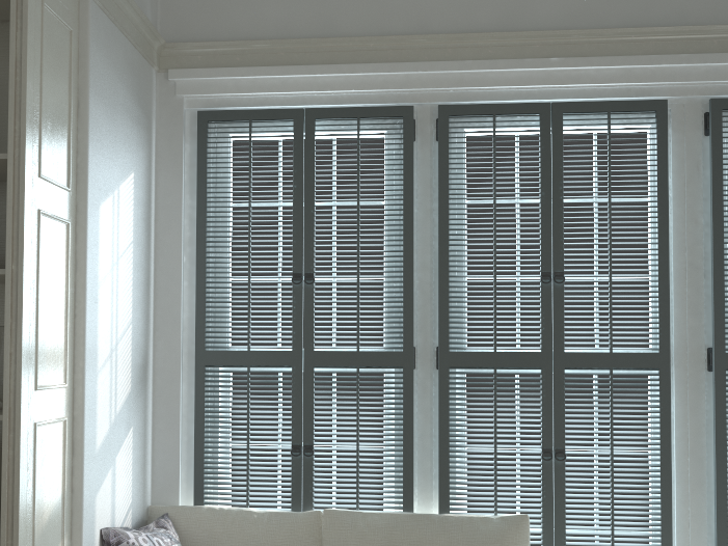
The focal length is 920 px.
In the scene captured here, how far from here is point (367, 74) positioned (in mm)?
3676

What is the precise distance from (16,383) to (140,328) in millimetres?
1026

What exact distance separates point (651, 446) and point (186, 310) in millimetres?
1897

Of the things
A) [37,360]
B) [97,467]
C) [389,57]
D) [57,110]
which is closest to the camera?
[37,360]

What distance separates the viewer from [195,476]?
3568 mm

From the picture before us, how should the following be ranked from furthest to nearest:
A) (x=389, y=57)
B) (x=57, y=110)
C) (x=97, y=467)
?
(x=389, y=57), (x=97, y=467), (x=57, y=110)

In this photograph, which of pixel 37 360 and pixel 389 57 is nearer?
pixel 37 360

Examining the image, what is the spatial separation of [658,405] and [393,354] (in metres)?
1.01

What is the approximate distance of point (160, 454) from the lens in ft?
11.8

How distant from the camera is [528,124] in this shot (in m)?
3.70

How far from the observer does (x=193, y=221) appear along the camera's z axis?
146 inches

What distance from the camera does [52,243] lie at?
106 inches

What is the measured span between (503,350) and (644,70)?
3.94 feet

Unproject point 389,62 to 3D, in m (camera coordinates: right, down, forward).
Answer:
(0.10, -0.82, 3.67)

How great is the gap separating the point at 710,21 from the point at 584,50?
1.59 feet

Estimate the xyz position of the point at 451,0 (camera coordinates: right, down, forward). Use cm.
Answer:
(34, -107, 371)

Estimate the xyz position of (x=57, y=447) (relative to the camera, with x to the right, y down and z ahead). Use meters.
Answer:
(-0.92, 0.53, 2.70)

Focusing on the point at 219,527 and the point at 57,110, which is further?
the point at 219,527

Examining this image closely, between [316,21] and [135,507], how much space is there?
2026 mm

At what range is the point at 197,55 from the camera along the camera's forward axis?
3.73 metres

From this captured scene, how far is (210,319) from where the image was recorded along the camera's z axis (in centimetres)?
369

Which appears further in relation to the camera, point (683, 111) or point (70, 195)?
point (683, 111)

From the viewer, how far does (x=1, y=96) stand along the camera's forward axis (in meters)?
2.91
